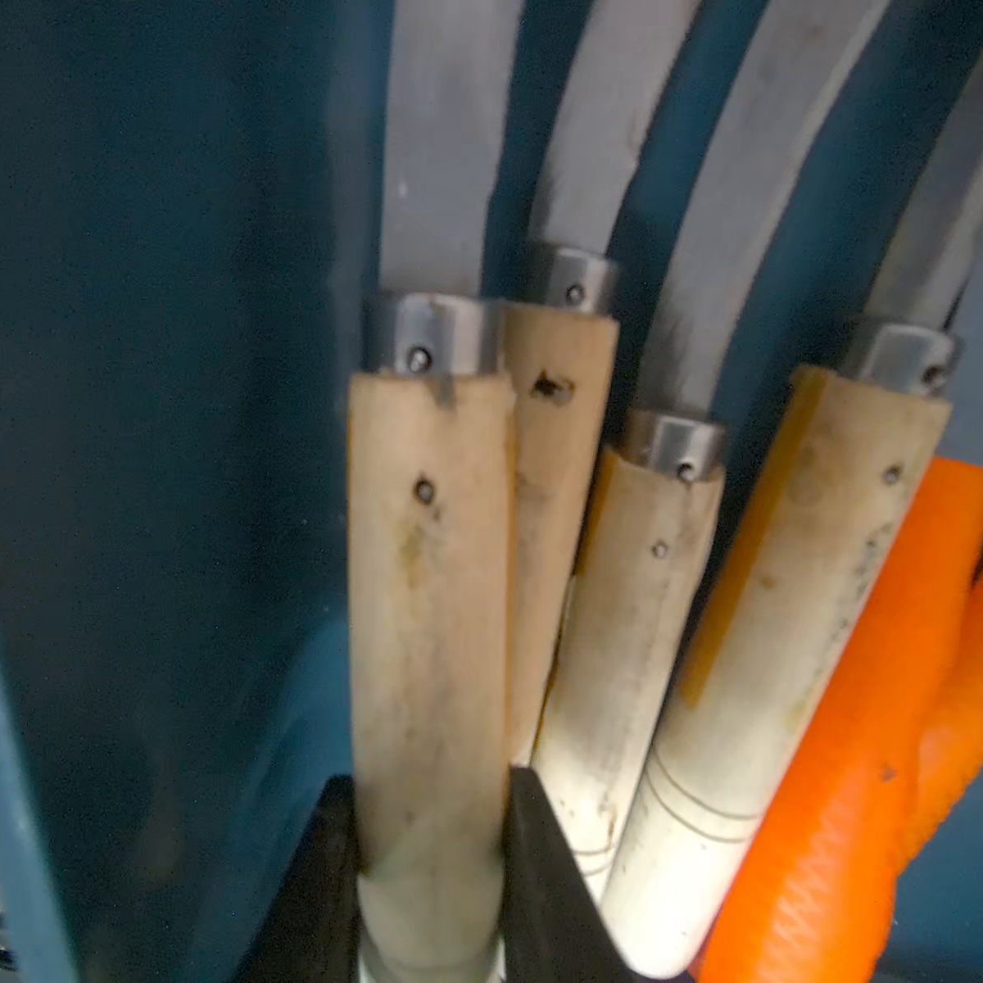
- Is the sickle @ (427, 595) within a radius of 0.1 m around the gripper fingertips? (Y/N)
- Y
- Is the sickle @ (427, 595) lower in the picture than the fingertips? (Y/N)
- N
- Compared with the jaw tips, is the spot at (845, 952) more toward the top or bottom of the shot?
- bottom
